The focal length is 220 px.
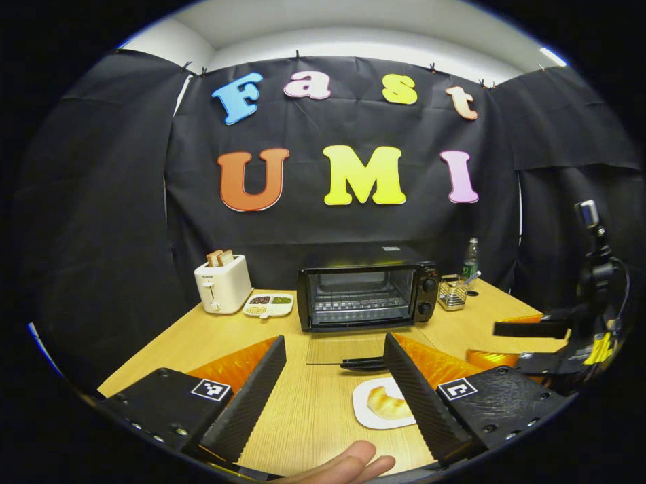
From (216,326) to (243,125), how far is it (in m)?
0.882

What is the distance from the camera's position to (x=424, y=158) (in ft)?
2.647

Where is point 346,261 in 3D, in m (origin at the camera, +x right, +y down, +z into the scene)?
(0.054, 0.053, 0.505)

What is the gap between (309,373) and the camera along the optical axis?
0.340 meters

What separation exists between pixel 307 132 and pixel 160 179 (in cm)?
65.6

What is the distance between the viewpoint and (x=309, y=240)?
84.9cm

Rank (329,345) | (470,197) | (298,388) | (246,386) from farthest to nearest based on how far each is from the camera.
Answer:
(470,197), (329,345), (298,388), (246,386)

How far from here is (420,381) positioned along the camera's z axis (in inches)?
2.93

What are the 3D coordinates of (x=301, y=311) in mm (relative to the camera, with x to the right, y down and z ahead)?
(-49, 178, 463)

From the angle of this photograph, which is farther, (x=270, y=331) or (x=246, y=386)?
(x=270, y=331)

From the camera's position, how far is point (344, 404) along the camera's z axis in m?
0.254

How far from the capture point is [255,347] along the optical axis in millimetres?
123

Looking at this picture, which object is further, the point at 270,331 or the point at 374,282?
the point at 374,282

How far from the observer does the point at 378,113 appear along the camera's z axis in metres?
0.781

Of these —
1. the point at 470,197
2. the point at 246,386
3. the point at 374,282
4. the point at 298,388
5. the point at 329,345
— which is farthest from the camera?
the point at 470,197

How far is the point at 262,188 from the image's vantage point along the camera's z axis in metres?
0.819

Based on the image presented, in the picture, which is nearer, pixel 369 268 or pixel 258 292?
pixel 369 268

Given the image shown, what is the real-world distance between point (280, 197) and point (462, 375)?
83.8 centimetres

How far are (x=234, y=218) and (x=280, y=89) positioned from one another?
70.9 centimetres

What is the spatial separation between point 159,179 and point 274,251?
61.6cm

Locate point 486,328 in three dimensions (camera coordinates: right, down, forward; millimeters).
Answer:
(409, 249, 393)

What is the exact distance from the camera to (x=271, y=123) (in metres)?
0.781

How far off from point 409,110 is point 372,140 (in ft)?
0.928
